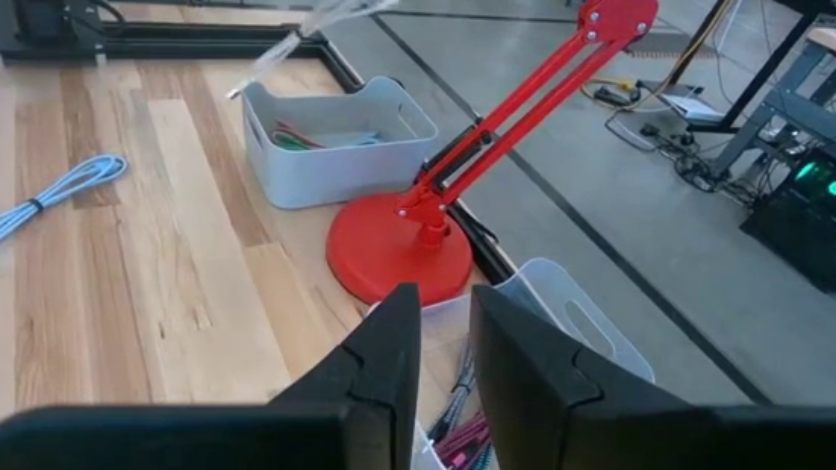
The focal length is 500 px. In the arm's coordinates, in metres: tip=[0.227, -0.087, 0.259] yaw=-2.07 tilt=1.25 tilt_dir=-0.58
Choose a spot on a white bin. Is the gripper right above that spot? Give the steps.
White bin: pixel (323, 176)
Going straight down, the gripper lands: below the picture
Error right in the picture ≈ -0.035 m
Error up in the picture ≈ 0.346 m
Picture right, in the arm's axes = (cos(yaw), sin(yaw)) = (cos(-2.07), sin(-2.07)) = (-0.479, -0.878)
Picture up, in the arm's axes = (-sin(yaw), cos(yaw)) = (0.878, -0.479)
Move = error right × picture right + error up × picture up = -0.035 × (-0.479, -0.878) + 0.346 × (0.878, -0.479) = (0.321, -0.135) m
Target = tip + move = (0.227, -0.087) + (0.321, -0.135) = (0.548, -0.222) m
Length of the move = √(0.321² + (-0.135)²) = 0.348 m
Lined up (within 0.02 m)? 0.348 ≥ 0.02, so no
